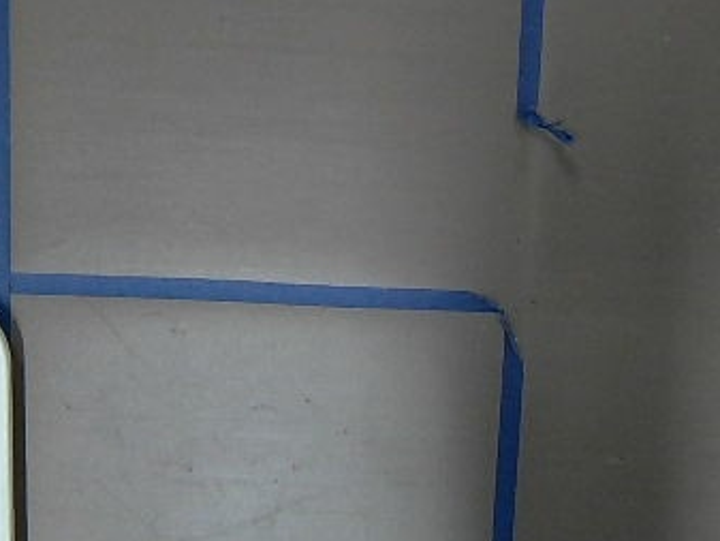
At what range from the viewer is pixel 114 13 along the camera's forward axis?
0.458 metres

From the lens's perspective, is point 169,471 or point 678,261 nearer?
point 678,261

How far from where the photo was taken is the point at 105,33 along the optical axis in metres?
0.460

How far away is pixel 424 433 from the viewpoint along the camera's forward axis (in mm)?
467

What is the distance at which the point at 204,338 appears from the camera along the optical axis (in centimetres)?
47.1

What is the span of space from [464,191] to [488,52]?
63 mm

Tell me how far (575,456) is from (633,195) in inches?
4.97

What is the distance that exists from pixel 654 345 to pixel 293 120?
7.76 inches

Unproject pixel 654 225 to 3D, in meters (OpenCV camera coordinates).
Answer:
(0.136, -0.021, 0.449)

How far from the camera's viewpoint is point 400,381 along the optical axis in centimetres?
46.5

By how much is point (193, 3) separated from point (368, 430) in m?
0.211

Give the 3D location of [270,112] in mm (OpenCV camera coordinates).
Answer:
(-40, -72, 457)

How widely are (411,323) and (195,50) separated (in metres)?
0.158

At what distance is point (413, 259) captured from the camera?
459 millimetres

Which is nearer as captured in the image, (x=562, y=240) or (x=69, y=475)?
(x=562, y=240)

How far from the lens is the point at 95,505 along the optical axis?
19.01 inches

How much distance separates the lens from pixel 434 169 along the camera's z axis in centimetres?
45.4

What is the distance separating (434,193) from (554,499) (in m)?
0.156

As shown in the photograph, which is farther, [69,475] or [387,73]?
[69,475]

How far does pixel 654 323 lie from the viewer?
1.487 feet

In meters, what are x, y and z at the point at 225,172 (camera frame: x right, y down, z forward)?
(-0.061, -0.045, 0.462)
